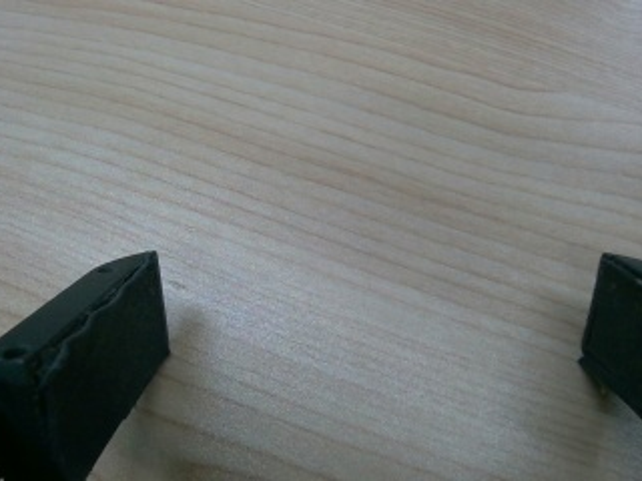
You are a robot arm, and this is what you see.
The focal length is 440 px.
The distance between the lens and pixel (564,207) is 4.4 inches.
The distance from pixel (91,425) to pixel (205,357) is 1.4 inches.
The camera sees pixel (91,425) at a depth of 2.5 inches.
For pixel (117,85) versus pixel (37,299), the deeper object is pixel (117,85).
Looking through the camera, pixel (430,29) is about 5.7 inches away.
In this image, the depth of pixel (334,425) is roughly 3.6 inches.
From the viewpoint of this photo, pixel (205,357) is 3.9 inches away.
